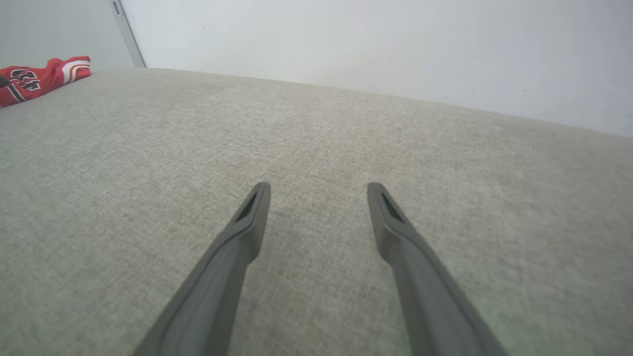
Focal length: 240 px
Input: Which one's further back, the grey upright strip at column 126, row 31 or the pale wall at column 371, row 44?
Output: grey upright strip
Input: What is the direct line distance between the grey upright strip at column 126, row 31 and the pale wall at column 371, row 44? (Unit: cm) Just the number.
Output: 76.8
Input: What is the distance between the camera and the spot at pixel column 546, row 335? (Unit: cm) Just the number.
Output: 6.9
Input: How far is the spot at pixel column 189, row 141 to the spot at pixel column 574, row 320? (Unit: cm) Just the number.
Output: 21.0
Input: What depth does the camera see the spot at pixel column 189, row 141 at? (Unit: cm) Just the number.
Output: 16.8
